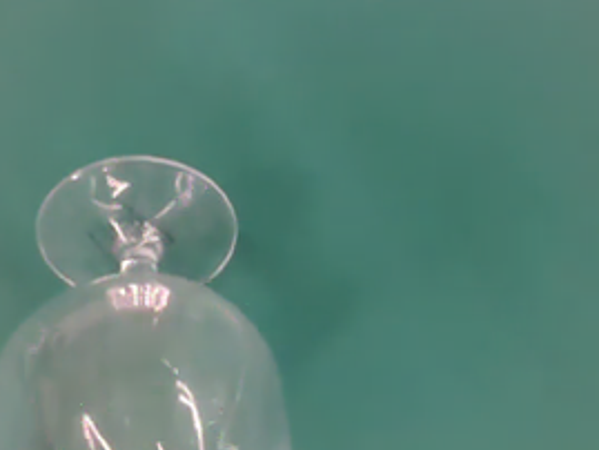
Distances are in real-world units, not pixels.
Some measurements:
distance from the spot at pixel (281, 413) to the spot at pixel (163, 183) is roughly 9 cm
The spot at pixel (257, 390) lies at roughly 35 cm from the camera.
The estimated distance from the spot at pixel (257, 390) to the spot at pixel (430, 190) is 10 cm.
Going straight from the spot at pixel (59, 157) to the spot at pixel (499, 377) covers 18 cm.
